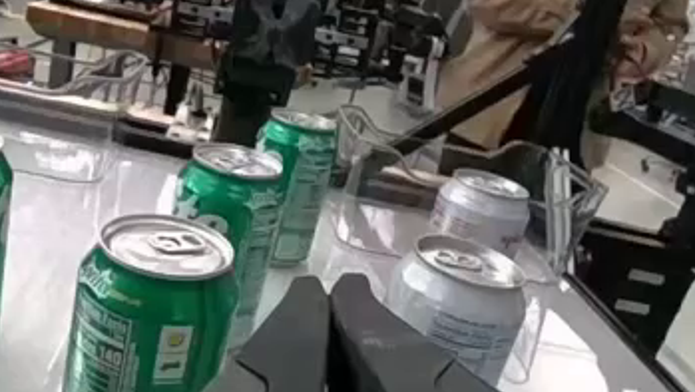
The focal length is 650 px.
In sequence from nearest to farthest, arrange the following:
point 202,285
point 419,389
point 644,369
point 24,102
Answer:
point 419,389, point 202,285, point 644,369, point 24,102

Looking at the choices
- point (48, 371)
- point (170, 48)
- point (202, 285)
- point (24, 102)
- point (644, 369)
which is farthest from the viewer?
point (170, 48)

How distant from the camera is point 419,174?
2.718 ft

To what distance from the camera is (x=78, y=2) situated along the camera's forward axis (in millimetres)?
1929

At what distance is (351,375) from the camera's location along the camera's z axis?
0.083 m

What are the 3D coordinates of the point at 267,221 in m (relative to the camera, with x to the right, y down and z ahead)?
(-0.048, 0.015, 0.376)

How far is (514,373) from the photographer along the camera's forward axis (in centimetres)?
50.0

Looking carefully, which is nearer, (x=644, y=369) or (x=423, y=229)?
(x=644, y=369)

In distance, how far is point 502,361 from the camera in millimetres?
322

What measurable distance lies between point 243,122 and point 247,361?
0.679 m

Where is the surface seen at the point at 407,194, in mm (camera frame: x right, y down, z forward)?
(70, -2, 803)

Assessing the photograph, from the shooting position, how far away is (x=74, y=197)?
22.50 inches

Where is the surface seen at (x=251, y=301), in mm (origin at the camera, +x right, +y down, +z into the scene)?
(-60, 66, 397)

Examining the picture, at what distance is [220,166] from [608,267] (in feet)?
2.266

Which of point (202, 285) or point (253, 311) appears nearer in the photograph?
point (202, 285)

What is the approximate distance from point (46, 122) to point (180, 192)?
1.457 feet

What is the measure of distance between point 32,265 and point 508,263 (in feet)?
1.070

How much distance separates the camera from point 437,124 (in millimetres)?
787

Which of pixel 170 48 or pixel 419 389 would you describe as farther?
pixel 170 48

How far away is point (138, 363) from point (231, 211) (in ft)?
0.446

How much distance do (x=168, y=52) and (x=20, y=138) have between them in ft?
3.961

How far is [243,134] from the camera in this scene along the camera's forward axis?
29.19 inches

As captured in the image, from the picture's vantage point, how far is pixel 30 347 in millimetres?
362
